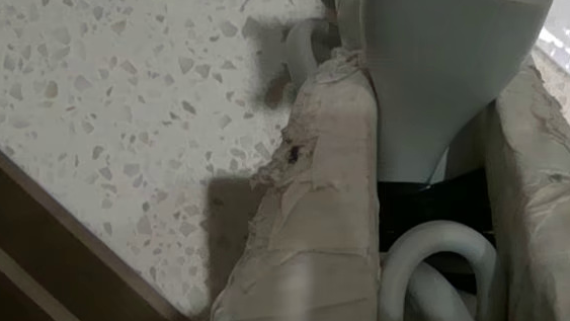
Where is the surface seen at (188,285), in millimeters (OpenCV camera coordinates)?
(-27, 36, 198)

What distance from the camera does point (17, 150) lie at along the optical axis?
203 mm

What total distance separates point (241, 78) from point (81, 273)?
2.187 feet

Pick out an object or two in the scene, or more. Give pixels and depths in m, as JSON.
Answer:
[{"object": "table", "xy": [56, 52], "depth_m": 0.199}]

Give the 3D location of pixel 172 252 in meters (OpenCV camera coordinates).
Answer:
(-0.032, 0.027, 0.198)

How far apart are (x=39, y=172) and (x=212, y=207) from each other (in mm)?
52

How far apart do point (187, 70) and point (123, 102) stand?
2.2 centimetres

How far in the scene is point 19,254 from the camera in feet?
2.491

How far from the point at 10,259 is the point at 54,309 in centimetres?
7.4

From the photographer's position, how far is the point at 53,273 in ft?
2.533

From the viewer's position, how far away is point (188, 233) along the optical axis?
0.646 feet

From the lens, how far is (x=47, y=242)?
80.2 cm

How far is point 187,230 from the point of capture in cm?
19.7

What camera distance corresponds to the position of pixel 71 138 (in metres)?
0.201

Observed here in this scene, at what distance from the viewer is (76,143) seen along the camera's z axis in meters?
0.200
